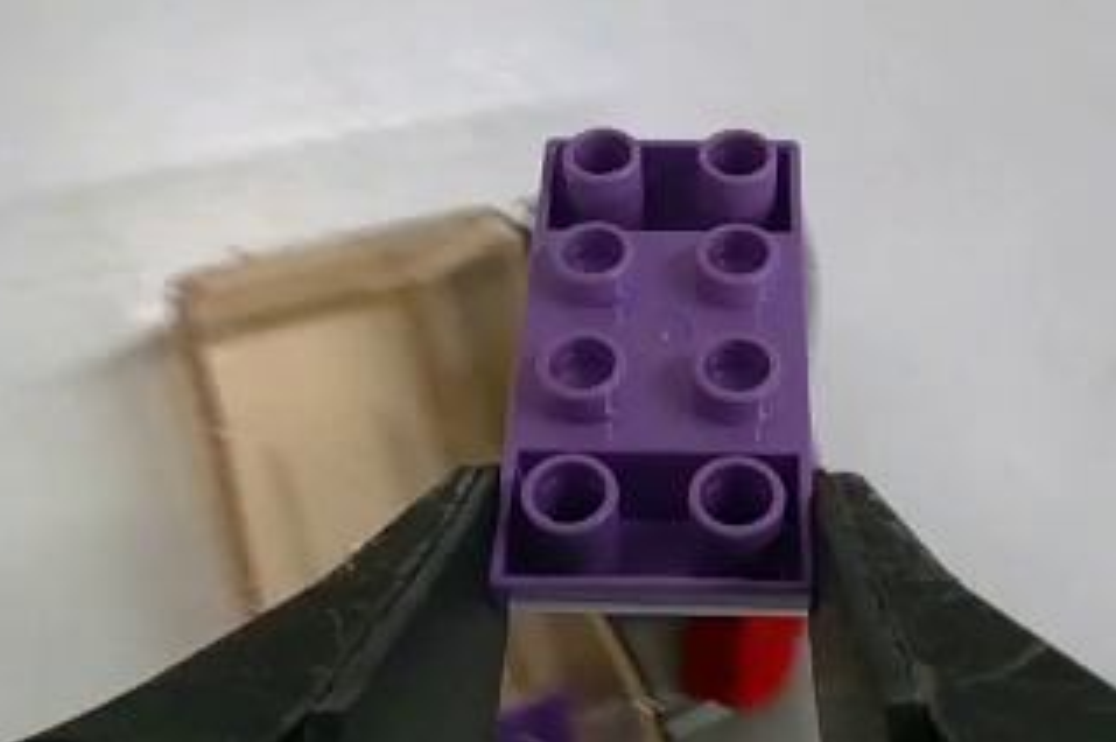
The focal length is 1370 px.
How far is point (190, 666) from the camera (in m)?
0.092
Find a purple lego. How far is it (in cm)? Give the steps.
Position in the image: (662, 407)
Endpoints: (520, 366), (807, 374)
Apparent size = √((807 - 520)² + (374 - 366)²) = 287 px
Real size ≈ 3.0 cm
Distance = focal length · real size / apparent size = 1370 · 3.0 / 287 = 14.3 cm
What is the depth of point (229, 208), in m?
0.356
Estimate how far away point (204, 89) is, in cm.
35.6
